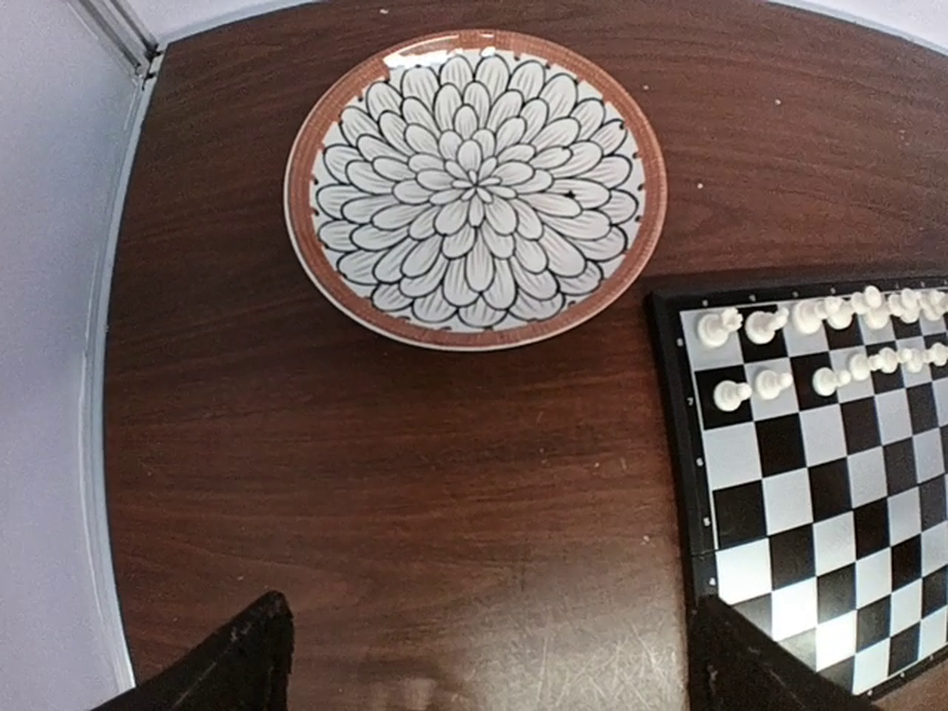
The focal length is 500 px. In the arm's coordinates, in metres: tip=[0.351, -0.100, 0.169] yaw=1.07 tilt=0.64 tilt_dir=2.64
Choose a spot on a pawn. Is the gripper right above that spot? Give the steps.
Pawn: pixel (732, 393)
Spot straight below the gripper: (492, 537)
Gap right in the image ~ 0.122 m
Gap up in the image ~ 0.070 m
Image right, in the arm's axes = (cos(yaw), sin(yaw)) = (cos(1.07), sin(1.07)) = (0.480, 0.877)
Image up, in the arm's axes = (-sin(yaw), cos(yaw)) = (-0.877, 0.480)
Move = gap right * image right + gap up * image up = 0.122 * (0.480, 0.877) + 0.070 * (-0.877, 0.480) = (-0.003, 0.141) m
New position = tip + move = (0.351, -0.100) + (-0.003, 0.141) = (0.348, 0.041) m
Length of the move = sqrt((-0.003)**2 + 0.141**2) = 0.141 m
Lined up (within 0.02 m)? 0.141 >= 0.02, so no
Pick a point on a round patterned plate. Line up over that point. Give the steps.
Round patterned plate: pixel (476, 177)
Spot straight below the gripper: (492, 537)
Gap right in the image ~ -0.010 m
Gap up in the image ~ 0.197 m
Image right, in the arm's axes = (cos(yaw), sin(yaw)) = (cos(1.07), sin(1.07)) = (0.480, 0.877)
Image up, in the arm's axes = (-sin(yaw), cos(yaw)) = (-0.877, 0.480)
Move = gap right * image right + gap up * image up = -0.010 * (0.480, 0.877) + 0.197 * (-0.877, 0.480) = (-0.178, 0.086) m
New position = tip + move = (0.351, -0.100) + (-0.178, 0.086) = (0.173, -0.014) m
Length of the move = sqrt((-0.178)**2 + 0.086**2) = 0.198 m
Lined up before the move (within 0.02 m)? 0.198 >= 0.02, so no
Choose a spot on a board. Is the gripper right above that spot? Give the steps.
Board: pixel (815, 514)
Spot straight below the gripper: (492, 537)
Gap right in the image ~ 0.183 m
Gap up in the image ~ 0.002 m
Image right, in the arm's axes = (cos(yaw), sin(yaw)) = (cos(1.07), sin(1.07)) = (0.480, 0.877)
Image up, in the arm's axes = (-sin(yaw), cos(yaw)) = (-0.877, 0.480)
Move = gap right * image right + gap up * image up = 0.183 * (0.480, 0.877) + 0.002 * (-0.877, 0.480) = (0.086, 0.161) m
New position = tip + move = (0.351, -0.100) + (0.086, 0.161) = (0.437, 0.061) m
Length of the move = sqrt(0.086**2 + 0.161**2) = 0.183 m
Lined up (within 0.02 m)? 0.183 >= 0.02, so no
